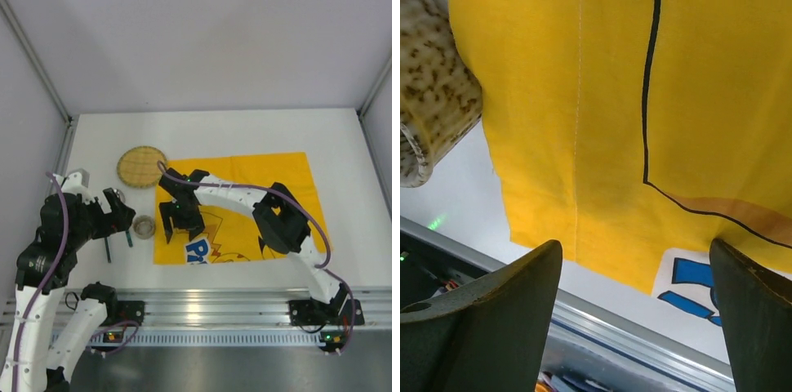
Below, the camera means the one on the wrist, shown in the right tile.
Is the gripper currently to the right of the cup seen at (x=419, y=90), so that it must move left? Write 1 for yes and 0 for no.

1

